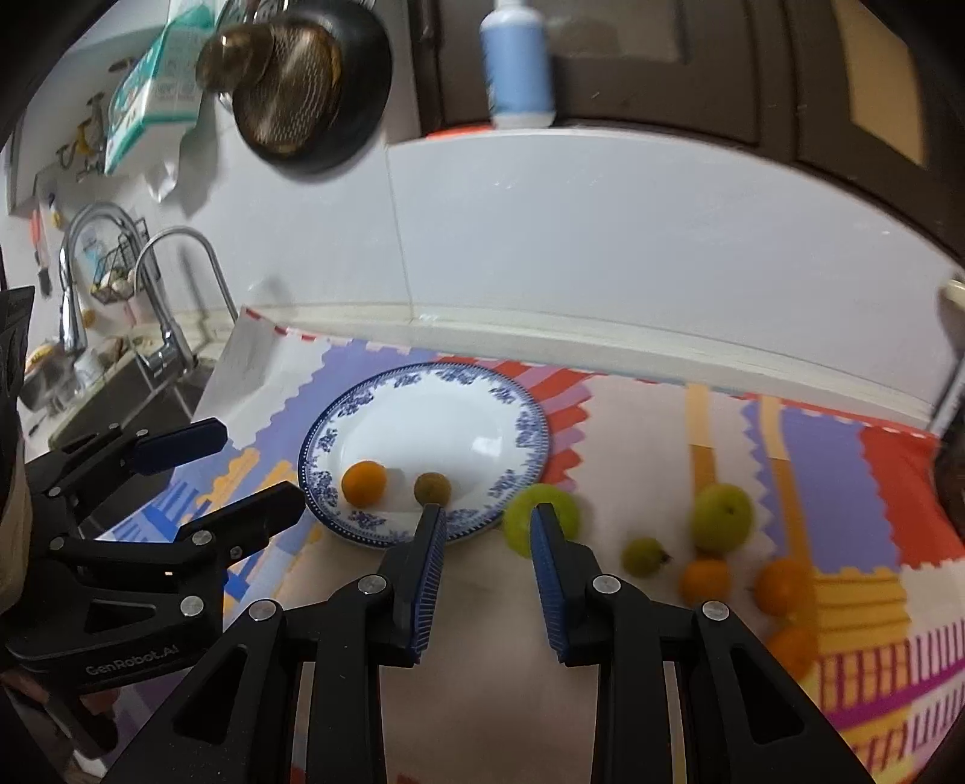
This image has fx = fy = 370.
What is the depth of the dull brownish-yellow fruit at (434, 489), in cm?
28.0
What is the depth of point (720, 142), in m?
0.233
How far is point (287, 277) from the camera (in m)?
0.441
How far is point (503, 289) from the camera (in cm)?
36.5
